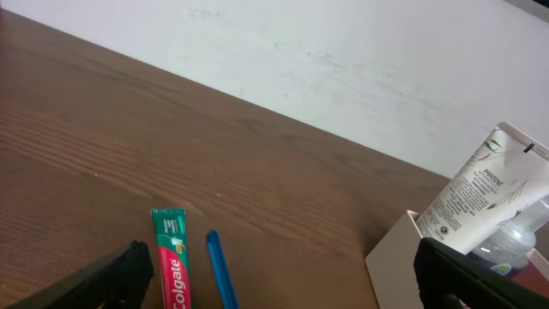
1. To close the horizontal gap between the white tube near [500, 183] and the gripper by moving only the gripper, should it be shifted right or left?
right
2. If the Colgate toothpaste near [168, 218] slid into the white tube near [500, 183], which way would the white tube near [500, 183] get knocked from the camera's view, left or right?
right
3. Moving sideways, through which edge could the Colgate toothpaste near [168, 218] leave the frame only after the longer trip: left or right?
right
